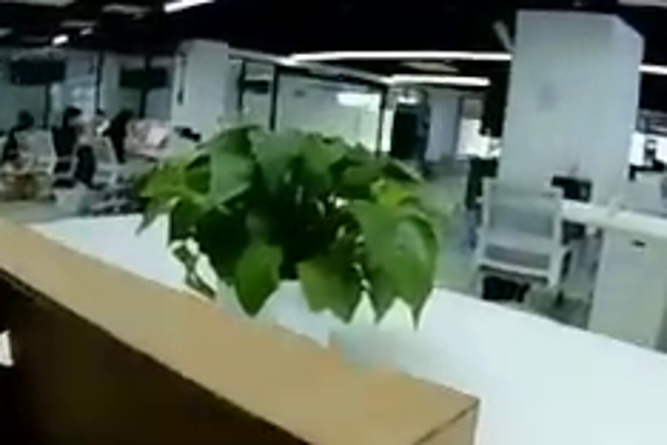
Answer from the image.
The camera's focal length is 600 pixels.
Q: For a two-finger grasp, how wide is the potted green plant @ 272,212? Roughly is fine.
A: 169 millimeters.
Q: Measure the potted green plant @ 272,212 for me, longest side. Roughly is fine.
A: 343 millimeters.
